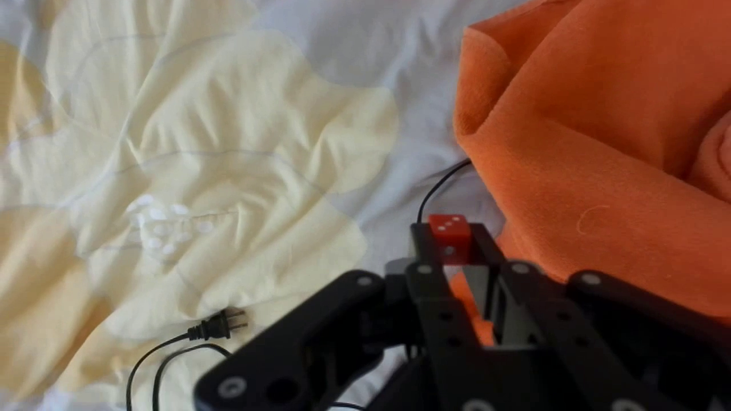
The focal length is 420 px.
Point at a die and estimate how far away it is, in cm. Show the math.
Position in the image: (450, 239)
Edge pixels: (446, 214), (463, 265)
Apparent span = sqrt((463 - 446)**2 + (265 - 214)**2) = 54 px
Actual span ~ 2.1 cm
Depth = focal length * actual span / apparent span = 420 * 2.1 / 54 = 16.3 cm
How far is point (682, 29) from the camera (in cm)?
29.1
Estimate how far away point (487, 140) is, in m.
0.27
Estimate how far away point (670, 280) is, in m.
0.29
